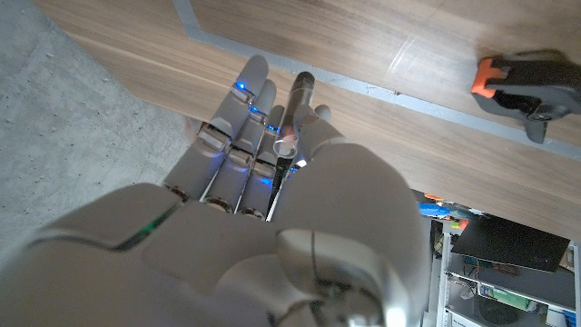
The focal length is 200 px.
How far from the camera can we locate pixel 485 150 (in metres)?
0.26

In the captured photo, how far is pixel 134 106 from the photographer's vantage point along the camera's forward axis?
1.519ft

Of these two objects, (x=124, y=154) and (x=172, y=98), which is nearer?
(x=172, y=98)

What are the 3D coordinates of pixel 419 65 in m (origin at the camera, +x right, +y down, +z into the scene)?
(0.118, -0.084, 0.177)

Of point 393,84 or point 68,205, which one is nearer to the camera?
point 393,84

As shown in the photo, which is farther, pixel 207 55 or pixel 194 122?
pixel 194 122

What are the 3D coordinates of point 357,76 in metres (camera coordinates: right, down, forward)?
(0.074, -0.088, 0.209)

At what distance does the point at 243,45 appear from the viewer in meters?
0.21

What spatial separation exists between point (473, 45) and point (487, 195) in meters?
0.36

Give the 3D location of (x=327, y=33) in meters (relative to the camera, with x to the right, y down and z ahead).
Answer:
(0.035, -0.109, 0.175)

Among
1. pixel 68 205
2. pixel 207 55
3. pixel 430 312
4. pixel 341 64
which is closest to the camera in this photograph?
pixel 341 64

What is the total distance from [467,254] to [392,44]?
916 millimetres

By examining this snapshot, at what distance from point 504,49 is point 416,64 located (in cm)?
5.4

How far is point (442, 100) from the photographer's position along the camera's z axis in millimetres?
205

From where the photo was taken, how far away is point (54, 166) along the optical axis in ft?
1.10

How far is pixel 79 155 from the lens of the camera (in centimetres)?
37.1

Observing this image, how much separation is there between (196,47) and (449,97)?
28.0 cm

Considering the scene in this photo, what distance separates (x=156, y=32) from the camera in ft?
0.77

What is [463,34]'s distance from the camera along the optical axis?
14.5cm

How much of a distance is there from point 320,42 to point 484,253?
2.974 feet

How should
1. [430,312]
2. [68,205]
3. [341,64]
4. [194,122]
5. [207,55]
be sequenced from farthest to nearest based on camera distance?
[430,312] > [194,122] > [68,205] > [207,55] > [341,64]

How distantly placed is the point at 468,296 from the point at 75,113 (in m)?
2.81

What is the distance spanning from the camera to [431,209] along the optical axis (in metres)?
0.78
